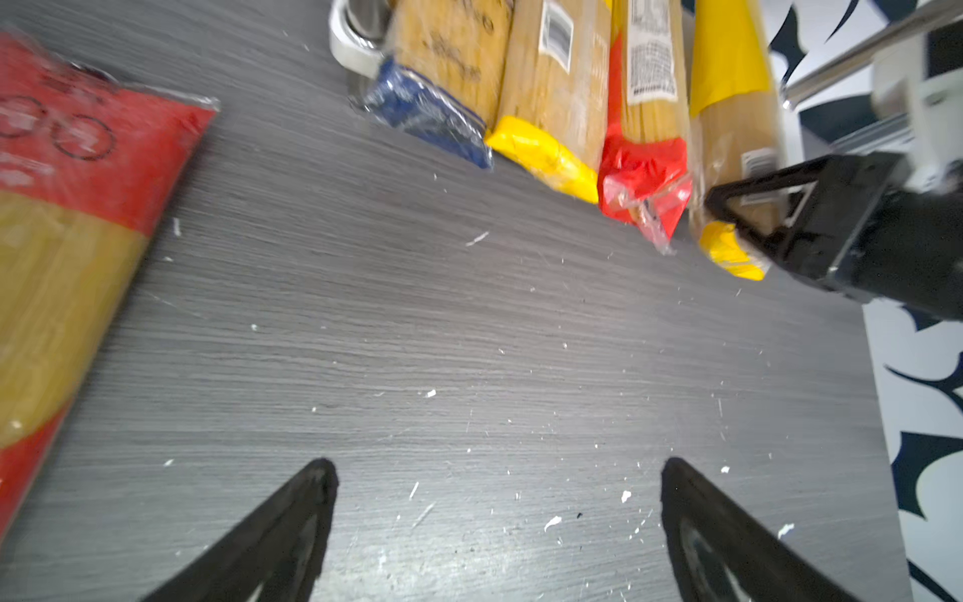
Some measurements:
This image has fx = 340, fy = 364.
Input: To line the tool tip up with the spaghetti bag at (549, 130), do you move up or down in the image? Format: JSON
Output: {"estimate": "up"}
Input: How much further along its pointing direction must the tool tip go to reach the level of the spaghetti bag at (549, 130) (cm)? Round it. Format: JSON
Output: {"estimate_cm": 15}
Input: How much do the fingers need to go left or right to get in line with the spaghetti bag at (549, 130) (cm)? Round it. Format: JSON Count right as positive.
Output: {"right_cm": 4}
